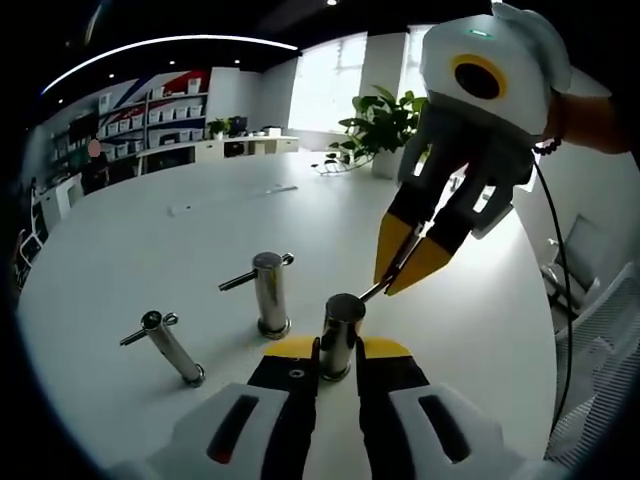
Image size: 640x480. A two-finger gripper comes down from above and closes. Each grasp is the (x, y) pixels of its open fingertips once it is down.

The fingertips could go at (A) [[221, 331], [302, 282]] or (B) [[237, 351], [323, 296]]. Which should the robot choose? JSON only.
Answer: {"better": "A", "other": "slips"}

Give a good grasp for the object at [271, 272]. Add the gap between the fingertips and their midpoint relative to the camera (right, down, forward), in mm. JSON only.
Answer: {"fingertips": [[211, 331], [297, 273]], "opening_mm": 81, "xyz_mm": [-50, 38, 135]}

